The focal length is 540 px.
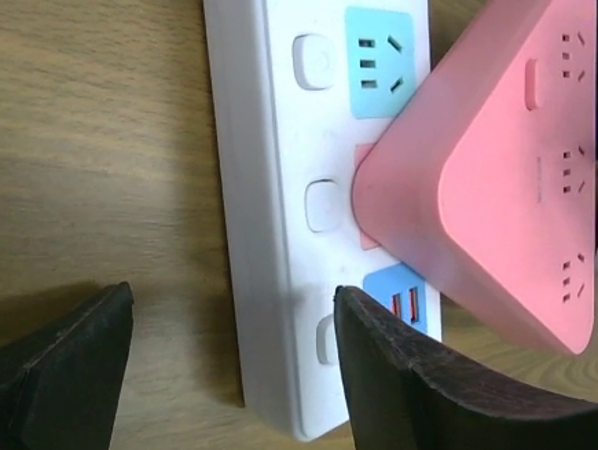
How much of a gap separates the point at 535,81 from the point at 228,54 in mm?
99

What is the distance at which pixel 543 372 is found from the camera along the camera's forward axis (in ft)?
1.123

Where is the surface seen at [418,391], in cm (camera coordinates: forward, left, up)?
(8.2, -1.8, -2.5)

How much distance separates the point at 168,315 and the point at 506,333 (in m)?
0.136

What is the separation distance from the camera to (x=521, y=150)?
18.1cm

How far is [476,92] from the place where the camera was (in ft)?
0.555

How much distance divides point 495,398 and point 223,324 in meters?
0.115

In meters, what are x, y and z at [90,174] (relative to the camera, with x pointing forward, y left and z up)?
(0.144, 0.057, 0.014)

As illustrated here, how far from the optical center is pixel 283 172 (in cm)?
15.2

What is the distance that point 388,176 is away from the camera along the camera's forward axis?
0.160 m

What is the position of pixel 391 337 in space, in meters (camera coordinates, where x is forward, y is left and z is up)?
(0.104, -0.017, -0.022)

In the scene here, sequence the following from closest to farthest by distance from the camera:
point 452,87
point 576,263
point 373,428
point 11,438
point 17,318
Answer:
point 11,438, point 373,428, point 17,318, point 452,87, point 576,263

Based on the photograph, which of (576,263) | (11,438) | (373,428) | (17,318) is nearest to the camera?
(11,438)

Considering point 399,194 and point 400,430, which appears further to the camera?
point 399,194

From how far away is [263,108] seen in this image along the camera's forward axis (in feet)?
0.488

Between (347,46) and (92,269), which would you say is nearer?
(92,269)

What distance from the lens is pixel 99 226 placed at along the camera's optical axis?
0.146 metres

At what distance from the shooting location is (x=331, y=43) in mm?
160

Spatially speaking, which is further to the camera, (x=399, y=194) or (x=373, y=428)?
(x=399, y=194)

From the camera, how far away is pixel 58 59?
0.448 ft

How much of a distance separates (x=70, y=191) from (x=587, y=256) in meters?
0.198

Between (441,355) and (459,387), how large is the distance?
1.6cm

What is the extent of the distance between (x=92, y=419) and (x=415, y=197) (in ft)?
0.329
